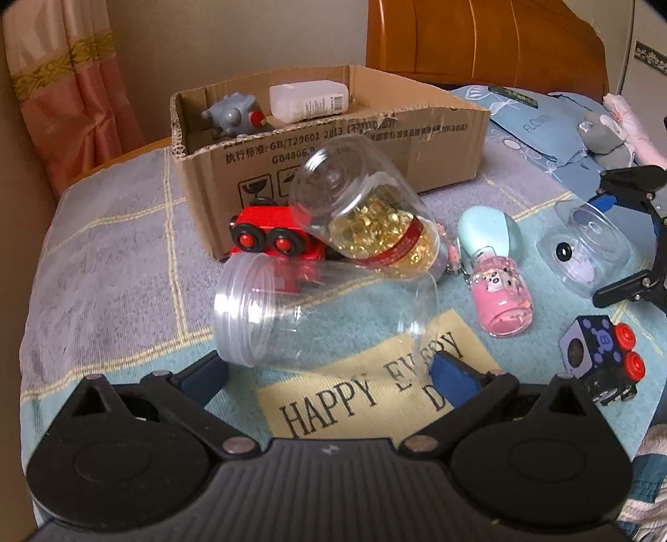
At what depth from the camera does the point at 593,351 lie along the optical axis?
12.0cm

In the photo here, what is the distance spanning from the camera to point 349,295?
0.422ft

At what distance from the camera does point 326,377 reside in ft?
0.482

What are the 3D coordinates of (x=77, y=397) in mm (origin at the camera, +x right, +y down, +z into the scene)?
(-77, 36, 65)

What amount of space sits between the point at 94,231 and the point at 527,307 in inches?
13.08

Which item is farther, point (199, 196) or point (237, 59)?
point (237, 59)

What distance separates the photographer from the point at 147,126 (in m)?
0.725

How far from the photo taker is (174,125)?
19.5 cm

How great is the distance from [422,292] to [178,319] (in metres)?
0.136

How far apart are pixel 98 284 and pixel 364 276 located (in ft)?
0.620

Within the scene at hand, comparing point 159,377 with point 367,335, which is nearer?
point 159,377

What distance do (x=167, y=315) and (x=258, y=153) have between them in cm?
10.9

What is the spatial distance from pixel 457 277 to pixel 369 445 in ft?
0.524

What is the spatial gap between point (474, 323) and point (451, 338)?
0.020 meters

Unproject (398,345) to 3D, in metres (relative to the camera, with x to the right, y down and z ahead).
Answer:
(0.028, 0.027, 0.124)

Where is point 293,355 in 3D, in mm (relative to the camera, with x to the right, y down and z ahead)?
(-15, 31, 126)

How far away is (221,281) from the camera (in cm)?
12.3

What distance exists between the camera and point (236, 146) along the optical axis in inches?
5.84

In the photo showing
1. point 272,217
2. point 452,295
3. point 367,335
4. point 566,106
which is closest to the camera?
point 367,335

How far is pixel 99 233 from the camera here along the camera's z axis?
216 mm

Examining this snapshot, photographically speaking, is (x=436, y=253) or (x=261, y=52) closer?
(x=436, y=253)

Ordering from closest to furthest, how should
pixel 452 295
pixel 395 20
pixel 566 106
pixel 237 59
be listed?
pixel 452 295
pixel 395 20
pixel 237 59
pixel 566 106

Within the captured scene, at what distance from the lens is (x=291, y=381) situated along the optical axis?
14.5cm
